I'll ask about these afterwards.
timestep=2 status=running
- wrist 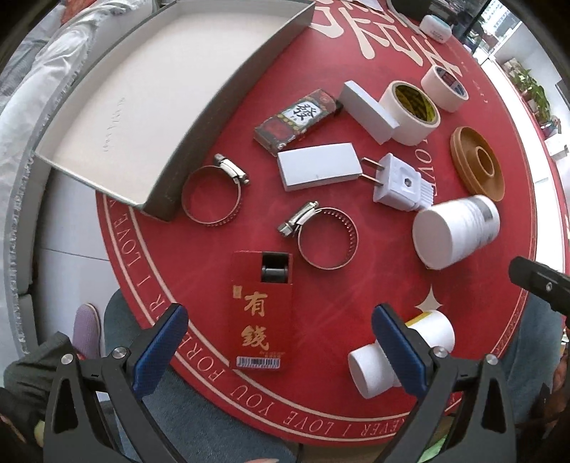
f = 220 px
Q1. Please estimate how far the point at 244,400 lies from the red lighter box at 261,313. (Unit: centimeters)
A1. about 6.6 centimetres

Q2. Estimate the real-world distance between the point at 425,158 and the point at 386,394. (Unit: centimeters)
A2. about 18.8 centimetres

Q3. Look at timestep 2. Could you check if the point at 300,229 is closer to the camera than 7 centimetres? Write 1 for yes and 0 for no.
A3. 0

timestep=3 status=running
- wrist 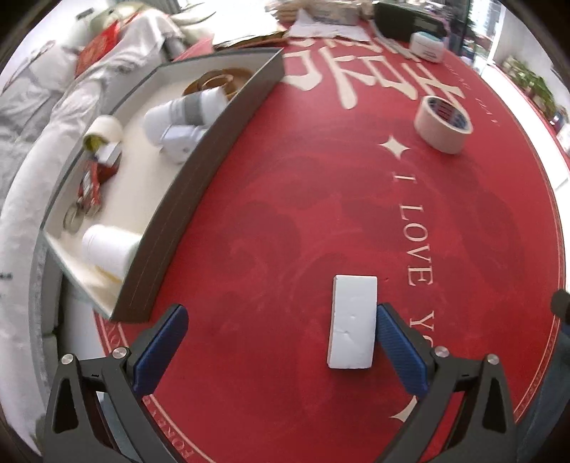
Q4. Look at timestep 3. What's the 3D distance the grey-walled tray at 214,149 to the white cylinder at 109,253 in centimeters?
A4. about 9.9 centimetres

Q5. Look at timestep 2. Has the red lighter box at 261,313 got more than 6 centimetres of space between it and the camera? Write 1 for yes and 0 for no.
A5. 1

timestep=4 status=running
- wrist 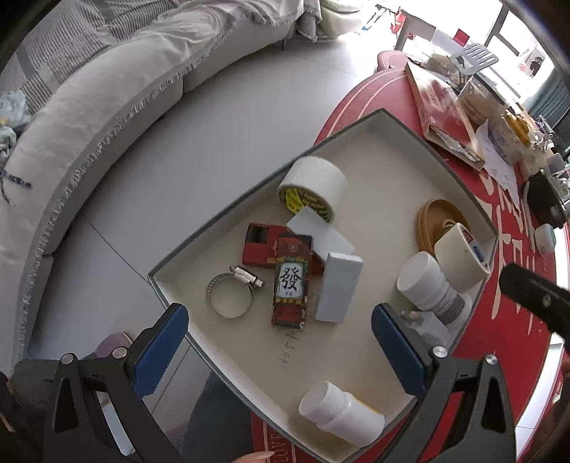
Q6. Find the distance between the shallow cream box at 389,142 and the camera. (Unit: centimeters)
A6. about 21.7 centimetres

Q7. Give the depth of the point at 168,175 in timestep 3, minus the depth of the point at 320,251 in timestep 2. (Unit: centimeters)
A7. 3.2 centimetres

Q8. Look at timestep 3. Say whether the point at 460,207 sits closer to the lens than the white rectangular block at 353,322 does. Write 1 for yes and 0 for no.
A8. 0

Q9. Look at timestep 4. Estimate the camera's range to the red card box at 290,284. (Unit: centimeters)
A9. about 14.5 centimetres

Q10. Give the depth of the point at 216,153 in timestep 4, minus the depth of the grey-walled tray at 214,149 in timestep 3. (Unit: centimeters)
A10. 60.5 centimetres

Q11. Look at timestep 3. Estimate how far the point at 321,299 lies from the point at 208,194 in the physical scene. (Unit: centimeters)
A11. about 10.5 centimetres

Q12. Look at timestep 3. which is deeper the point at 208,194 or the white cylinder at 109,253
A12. the point at 208,194

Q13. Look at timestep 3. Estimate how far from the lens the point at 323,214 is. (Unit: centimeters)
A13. about 13.6 centimetres

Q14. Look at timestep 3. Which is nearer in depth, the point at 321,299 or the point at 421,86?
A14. the point at 321,299

